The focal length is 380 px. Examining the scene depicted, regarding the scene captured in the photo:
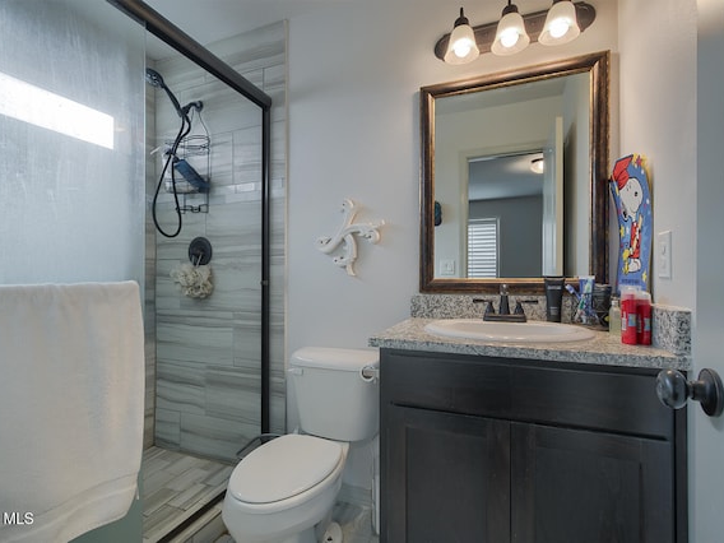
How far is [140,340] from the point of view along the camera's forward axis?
107 centimetres

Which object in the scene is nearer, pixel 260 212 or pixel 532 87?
pixel 532 87

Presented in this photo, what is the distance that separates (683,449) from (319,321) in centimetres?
137

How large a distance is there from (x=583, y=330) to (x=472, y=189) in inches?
28.1

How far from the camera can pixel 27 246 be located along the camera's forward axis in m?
0.92

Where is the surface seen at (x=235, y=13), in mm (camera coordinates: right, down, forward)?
(-639, -1299, 1905)

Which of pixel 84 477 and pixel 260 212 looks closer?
pixel 84 477

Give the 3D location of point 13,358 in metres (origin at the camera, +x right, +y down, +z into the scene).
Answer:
(-0.76, 0.19, 0.82)

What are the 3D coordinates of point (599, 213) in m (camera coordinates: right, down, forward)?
(0.89, -0.22, 1.46)

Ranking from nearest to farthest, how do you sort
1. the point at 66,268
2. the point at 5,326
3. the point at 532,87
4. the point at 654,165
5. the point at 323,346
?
the point at 5,326, the point at 66,268, the point at 654,165, the point at 532,87, the point at 323,346

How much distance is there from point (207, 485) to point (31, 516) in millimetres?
1198

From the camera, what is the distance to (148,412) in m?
2.18

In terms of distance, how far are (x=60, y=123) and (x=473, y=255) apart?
1.46 metres

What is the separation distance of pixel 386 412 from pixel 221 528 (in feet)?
3.43

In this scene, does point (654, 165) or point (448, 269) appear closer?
point (654, 165)

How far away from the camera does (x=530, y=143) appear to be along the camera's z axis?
1.57 m

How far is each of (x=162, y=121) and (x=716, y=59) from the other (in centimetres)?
245

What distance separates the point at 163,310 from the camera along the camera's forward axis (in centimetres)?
223

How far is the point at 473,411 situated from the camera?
1.13 m

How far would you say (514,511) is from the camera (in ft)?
3.53

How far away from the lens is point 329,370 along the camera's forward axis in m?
1.59

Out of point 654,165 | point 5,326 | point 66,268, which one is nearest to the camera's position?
point 5,326

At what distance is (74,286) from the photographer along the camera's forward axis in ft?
3.09
